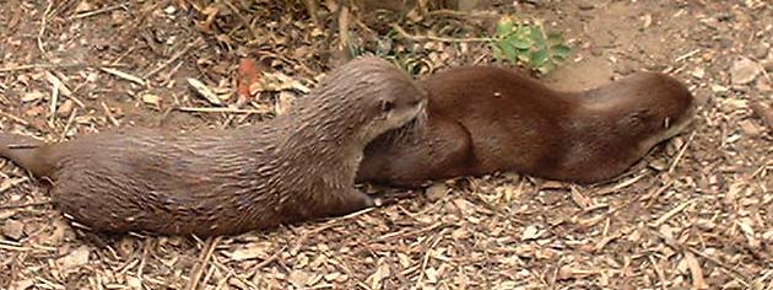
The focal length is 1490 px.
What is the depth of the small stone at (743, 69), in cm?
393.0
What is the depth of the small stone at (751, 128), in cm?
379.9
